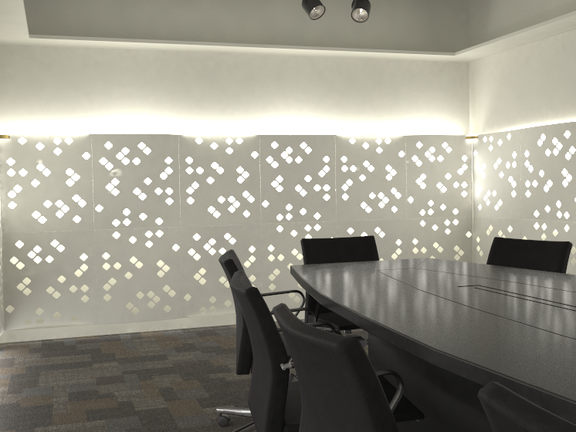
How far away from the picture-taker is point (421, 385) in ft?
7.50

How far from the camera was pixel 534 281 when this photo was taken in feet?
8.48

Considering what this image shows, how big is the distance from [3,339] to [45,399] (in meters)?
1.46

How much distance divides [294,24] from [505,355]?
412cm

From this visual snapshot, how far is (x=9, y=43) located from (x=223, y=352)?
249 centimetres

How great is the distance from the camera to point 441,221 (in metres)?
5.53

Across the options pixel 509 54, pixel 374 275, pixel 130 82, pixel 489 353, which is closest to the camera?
pixel 489 353

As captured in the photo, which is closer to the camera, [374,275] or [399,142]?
[374,275]

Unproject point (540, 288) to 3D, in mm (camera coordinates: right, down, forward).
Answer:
(868, 251, 2397)

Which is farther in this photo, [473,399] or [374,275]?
[374,275]

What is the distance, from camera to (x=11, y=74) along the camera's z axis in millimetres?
4553

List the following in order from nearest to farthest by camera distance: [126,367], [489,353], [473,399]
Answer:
[489,353] → [473,399] → [126,367]

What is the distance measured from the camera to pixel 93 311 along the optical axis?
183 inches

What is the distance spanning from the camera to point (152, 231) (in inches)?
188

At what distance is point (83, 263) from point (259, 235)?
49.4 inches

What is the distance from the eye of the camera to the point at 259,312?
6.08ft

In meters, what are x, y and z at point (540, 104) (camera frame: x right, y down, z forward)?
(1.78, -0.79, 4.90)

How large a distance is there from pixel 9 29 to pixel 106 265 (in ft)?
5.55

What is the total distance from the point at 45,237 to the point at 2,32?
4.39 feet

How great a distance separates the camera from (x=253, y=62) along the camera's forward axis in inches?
201

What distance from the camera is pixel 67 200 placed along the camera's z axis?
4556 mm

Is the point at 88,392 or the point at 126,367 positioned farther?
the point at 126,367

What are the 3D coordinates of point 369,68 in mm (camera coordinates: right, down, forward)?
(639, -1163, 5410)
